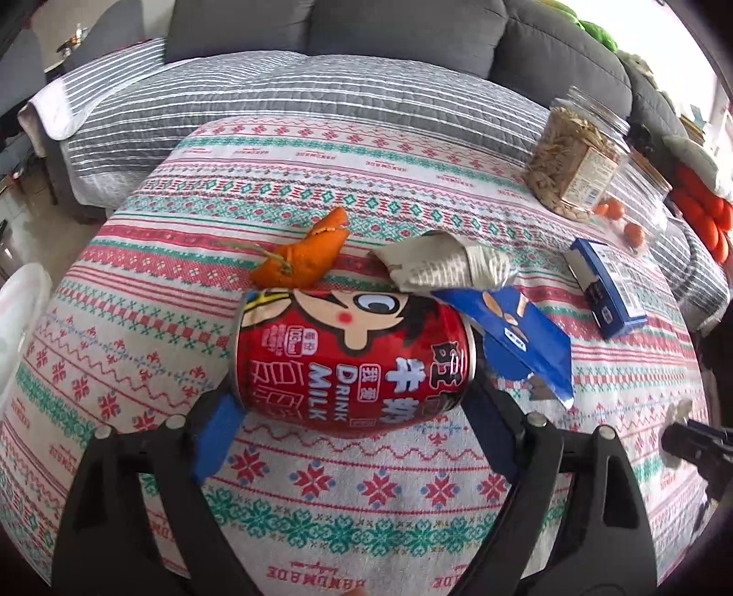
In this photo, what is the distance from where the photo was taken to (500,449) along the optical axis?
68mm

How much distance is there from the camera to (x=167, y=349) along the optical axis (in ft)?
0.40

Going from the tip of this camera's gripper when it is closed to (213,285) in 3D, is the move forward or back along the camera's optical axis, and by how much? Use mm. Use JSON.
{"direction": "forward", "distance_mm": 21}

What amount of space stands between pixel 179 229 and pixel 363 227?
0.449ft

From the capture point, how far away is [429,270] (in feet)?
0.35

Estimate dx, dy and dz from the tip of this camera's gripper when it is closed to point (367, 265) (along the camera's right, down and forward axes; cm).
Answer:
(0.8, -4.9, 4.3)

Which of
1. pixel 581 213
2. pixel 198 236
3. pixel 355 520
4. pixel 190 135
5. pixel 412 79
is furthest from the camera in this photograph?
pixel 412 79

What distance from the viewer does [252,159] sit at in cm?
24.3

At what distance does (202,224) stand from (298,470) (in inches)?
6.80

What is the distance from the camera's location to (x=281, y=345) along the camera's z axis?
8.6 centimetres

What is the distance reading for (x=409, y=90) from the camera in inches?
12.43

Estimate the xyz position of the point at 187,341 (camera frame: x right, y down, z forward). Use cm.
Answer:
(-8.8, 2.8, 12.8)

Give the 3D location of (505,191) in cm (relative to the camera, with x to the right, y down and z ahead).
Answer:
(16.0, -10.3, 25.7)

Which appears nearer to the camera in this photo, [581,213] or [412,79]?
[581,213]

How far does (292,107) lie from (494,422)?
402mm

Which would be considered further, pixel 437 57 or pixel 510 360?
pixel 437 57

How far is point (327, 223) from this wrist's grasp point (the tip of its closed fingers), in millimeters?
86

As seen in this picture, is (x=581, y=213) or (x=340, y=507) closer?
(x=340, y=507)

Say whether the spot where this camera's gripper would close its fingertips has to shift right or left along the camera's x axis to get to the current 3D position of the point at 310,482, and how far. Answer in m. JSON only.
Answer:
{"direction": "left", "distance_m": 0.018}

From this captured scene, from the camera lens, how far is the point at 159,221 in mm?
181

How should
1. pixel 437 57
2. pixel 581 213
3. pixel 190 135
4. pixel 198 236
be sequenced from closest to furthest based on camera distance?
pixel 198 236
pixel 581 213
pixel 190 135
pixel 437 57

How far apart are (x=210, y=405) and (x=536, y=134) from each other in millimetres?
470

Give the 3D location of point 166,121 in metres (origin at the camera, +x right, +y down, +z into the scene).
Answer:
(-0.315, -0.280, 0.331)

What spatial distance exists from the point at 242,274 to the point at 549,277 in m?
0.22

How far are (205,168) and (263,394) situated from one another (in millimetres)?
242

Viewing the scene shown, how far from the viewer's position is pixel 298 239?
7.17 inches

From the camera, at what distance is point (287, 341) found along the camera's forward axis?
87mm
